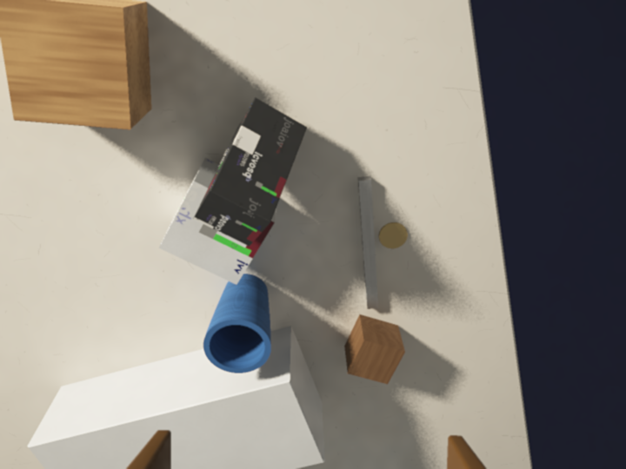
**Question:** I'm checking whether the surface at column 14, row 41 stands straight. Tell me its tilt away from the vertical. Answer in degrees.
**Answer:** 90

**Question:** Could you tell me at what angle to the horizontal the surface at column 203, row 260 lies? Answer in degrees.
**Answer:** 0

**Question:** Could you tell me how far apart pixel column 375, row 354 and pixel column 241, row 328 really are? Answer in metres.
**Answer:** 0.114

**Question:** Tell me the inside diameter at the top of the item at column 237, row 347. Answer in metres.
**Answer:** 0.041

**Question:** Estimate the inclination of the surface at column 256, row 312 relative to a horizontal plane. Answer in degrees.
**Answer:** 86

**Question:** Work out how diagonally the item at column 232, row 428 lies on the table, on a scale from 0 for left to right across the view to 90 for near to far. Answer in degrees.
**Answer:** 17

